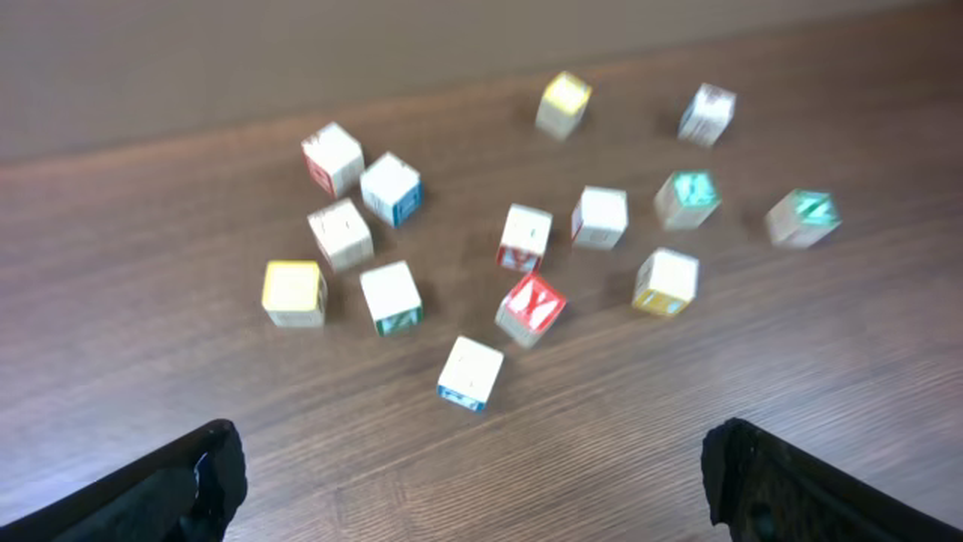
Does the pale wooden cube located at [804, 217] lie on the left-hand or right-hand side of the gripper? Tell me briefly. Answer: Going by the photo, right.
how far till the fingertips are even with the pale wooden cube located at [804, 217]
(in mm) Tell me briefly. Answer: Something like 269 mm.
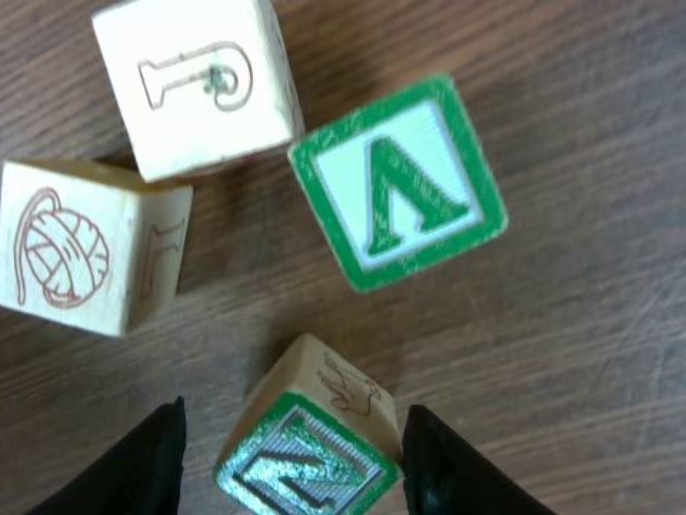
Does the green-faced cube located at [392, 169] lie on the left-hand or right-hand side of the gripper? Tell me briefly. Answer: Going by the photo, right.
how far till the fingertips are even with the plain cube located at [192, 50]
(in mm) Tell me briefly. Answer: Something like 14 mm.
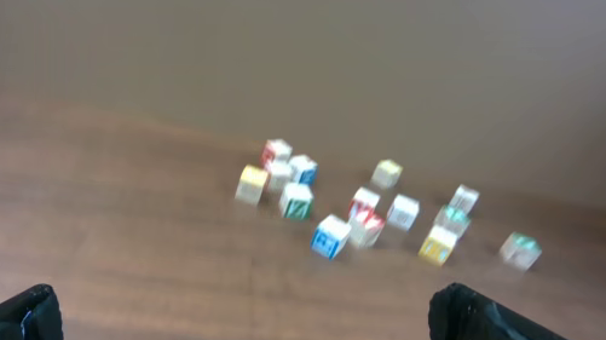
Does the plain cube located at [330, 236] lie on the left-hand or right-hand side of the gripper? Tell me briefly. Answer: Going by the photo, right.
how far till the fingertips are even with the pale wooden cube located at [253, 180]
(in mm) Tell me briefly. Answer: Something like 354 mm.
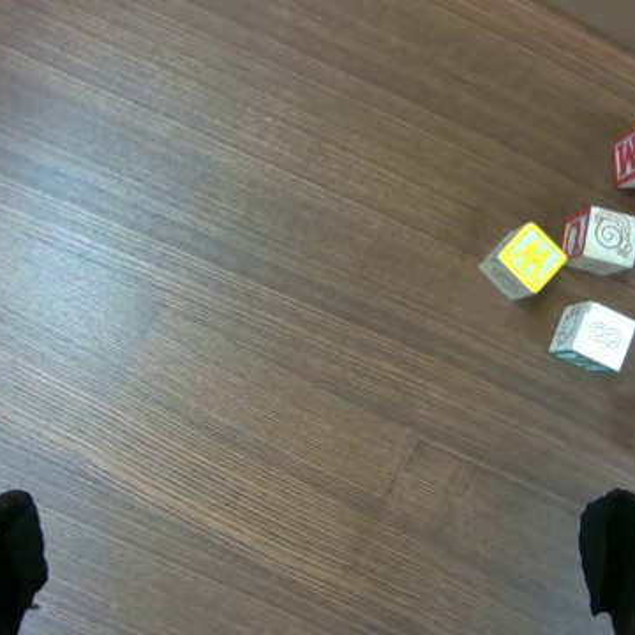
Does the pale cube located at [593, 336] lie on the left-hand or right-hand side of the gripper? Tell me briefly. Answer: Going by the photo, right.
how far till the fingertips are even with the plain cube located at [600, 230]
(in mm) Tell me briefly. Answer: Something like 238 mm.
